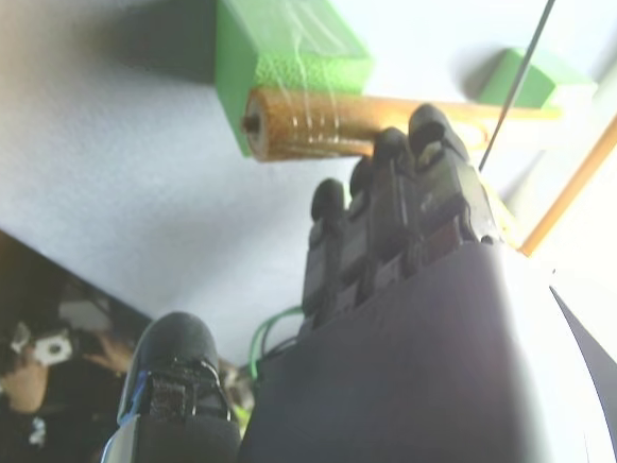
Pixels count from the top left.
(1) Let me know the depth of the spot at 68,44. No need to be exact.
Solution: 17 cm
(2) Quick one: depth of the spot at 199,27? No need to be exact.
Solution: 19 cm
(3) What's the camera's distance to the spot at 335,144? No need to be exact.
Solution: 16 cm
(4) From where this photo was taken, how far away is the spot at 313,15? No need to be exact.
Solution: 18 cm
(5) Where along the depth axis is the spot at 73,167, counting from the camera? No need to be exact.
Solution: 22 cm
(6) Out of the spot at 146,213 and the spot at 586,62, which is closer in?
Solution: the spot at 146,213
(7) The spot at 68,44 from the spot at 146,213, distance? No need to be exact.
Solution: 13 cm
